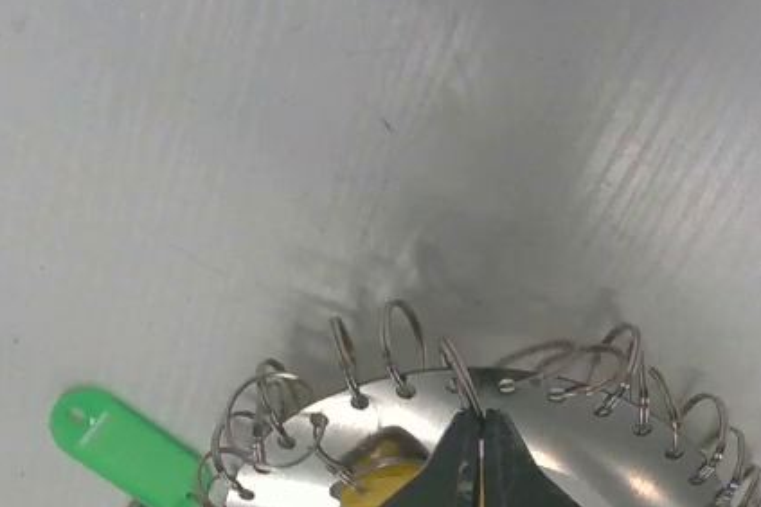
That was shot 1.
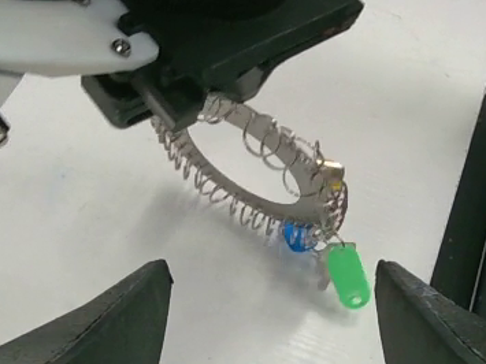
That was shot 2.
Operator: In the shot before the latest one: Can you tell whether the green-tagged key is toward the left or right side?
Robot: left
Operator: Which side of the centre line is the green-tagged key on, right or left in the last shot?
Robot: right
